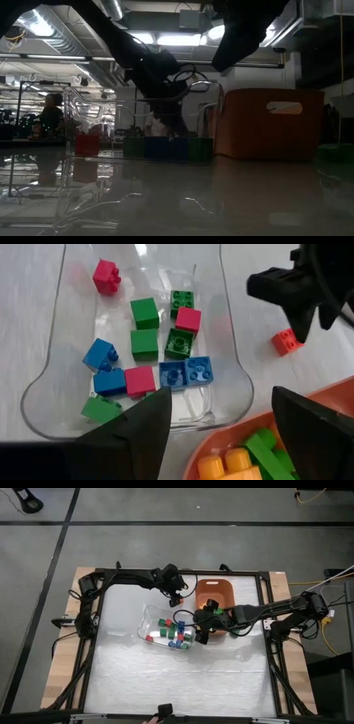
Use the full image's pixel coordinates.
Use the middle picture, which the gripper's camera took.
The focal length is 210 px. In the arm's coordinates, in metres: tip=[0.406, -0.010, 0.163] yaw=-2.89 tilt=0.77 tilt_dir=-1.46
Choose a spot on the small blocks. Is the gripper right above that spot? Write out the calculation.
Small blocks: at (149, 356)
Where the gripper would land: (192, 429)
Offset right in the image: about -0.057 m
Offset up in the image: about 0.083 m
Image right, in the arm's axes = (cos(yaw), sin(yaw)) = (cos(-2.89), sin(-2.89)) = (-0.969, -0.249)
Image up, in the arm's axes = (-sin(yaw), cos(yaw)) = (0.249, -0.969)
Move = offset right * image right + offset up * image up = -0.057 * (-0.969, -0.249) + 0.083 * (0.249, -0.969) = (0.076, -0.066) m
Target = tip + move = (0.406, -0.010) + (0.076, -0.066) = (0.482, -0.076) m
Distance to move = sqrt(0.076^2 + (-0.066)^2) = 0.101 m
Lined up (within 0.02 m)? 0.101 >= 0.02, so no
